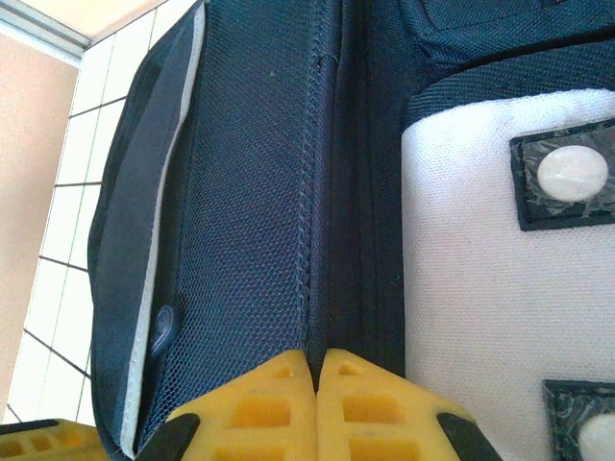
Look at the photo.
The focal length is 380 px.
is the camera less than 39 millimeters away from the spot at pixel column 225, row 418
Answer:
No
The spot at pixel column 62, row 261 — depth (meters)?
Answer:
0.465 meters
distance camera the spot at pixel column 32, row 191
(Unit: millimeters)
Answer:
546 millimeters
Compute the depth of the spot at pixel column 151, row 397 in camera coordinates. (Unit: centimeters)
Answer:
14.9 centimeters
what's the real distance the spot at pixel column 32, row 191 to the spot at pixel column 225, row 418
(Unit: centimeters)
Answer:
62.4 centimeters
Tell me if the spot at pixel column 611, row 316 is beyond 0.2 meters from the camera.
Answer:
No
